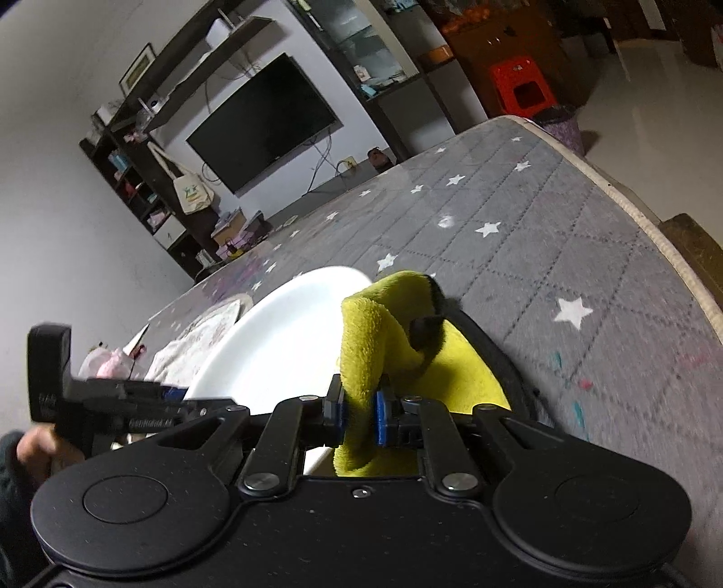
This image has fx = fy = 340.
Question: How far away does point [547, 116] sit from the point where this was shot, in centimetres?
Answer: 127.1 centimetres

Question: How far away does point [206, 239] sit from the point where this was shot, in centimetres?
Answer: 246.1 centimetres

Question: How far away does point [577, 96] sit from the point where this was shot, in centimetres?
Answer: 160.4 centimetres

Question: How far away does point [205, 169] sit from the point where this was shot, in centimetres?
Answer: 230.3 centimetres

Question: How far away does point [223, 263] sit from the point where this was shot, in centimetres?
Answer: 242.6 centimetres

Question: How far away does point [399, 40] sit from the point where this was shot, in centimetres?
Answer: 136.4 centimetres

